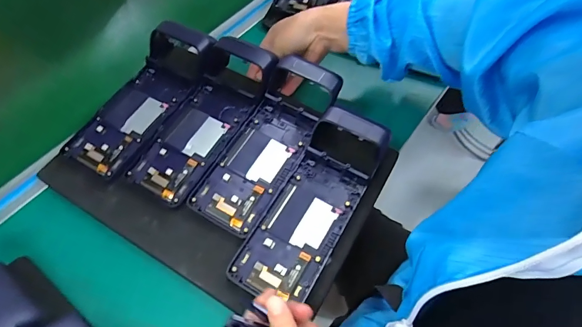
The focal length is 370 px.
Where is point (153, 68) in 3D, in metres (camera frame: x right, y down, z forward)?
(-0.182, -0.126, 0.492)

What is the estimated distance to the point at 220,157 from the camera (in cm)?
42.5

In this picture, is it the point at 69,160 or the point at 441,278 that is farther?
the point at 69,160

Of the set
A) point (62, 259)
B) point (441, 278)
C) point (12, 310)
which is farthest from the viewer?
point (62, 259)

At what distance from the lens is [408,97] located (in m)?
0.515

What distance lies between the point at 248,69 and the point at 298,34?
89mm

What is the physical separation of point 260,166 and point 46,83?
81.0 centimetres

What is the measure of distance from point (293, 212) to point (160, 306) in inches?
6.44

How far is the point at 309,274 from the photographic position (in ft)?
1.189

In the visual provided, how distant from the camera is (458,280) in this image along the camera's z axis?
198 mm

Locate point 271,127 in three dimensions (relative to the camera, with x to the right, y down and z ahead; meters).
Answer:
(-0.023, -0.043, 0.448)

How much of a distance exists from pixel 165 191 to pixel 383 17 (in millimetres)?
307

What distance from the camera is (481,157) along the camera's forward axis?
141.0cm

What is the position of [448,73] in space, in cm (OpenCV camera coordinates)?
(17.7, -10.0, 41.5)

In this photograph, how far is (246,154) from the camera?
430mm

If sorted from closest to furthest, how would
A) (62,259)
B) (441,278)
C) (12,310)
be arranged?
(441,278) < (12,310) < (62,259)

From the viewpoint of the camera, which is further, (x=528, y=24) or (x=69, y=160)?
(x=69, y=160)

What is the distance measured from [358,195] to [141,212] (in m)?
0.234

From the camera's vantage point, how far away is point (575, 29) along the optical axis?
0.964 feet

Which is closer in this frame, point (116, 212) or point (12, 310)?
point (12, 310)

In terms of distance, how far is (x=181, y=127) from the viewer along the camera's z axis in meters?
0.450

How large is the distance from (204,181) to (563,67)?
338mm

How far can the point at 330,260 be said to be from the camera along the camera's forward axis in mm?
379
